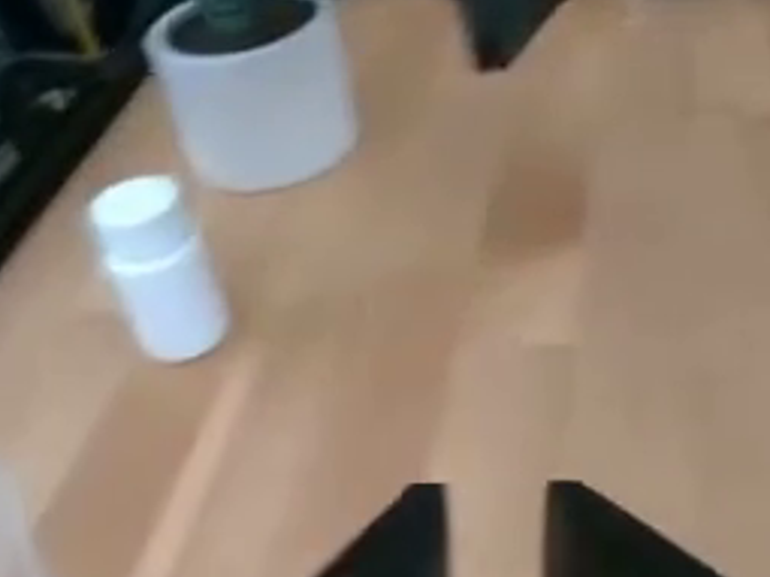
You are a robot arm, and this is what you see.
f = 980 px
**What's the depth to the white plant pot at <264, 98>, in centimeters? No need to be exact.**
47cm.

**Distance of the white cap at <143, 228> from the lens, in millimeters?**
372mm.

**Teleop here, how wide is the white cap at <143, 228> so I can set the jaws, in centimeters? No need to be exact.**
4cm.

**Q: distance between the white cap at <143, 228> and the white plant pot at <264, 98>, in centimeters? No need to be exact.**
13cm.

